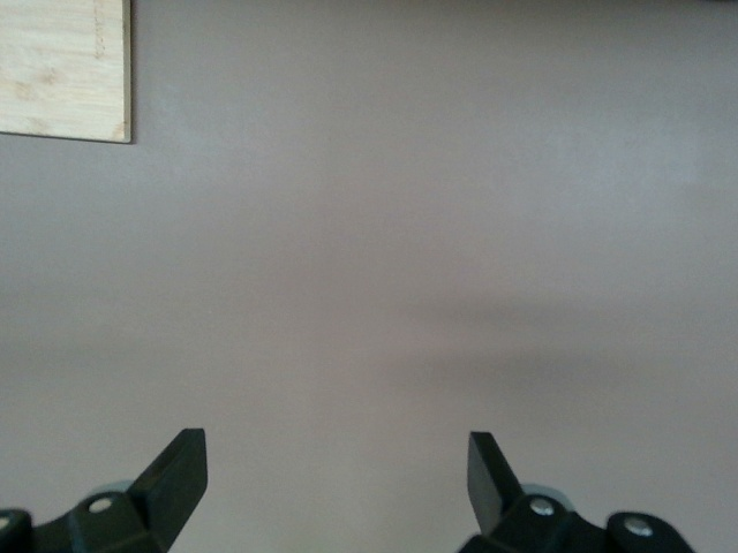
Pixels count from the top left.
Q1. Of the spot at (22, 63) and the spot at (620, 282), which one is farther from the camera?
A1. The spot at (620, 282)

Q2. depth from camera for the spot at (298, 469)
A rough figure will do.
A2. About 620 millimeters

Q3. Range to the spot at (416, 445)? A rough figure will do.
A3. About 625 millimeters

Q4. In three-dimensional space, how far apart are the spot at (298, 469) and the spot at (620, 282)? A rough figure will do.
A4. About 513 millimeters

Q5. Give the 3D distance separating the spot at (585, 160) and the spot at (245, 322). A rough figure will do.
A5. About 486 millimeters

Q6. Estimate the distance from the camera to the spot at (245, 322). A rough figure will do.
A6. About 580 millimeters

Q7. Looking at this photo, what's the depth of the spot at (585, 160)? A rough figure will do.
A7. About 571 millimeters

Q8. Where along the depth axis is the spot at (715, 427), counting from the camera? A rough figure will do.
A8. About 649 millimeters

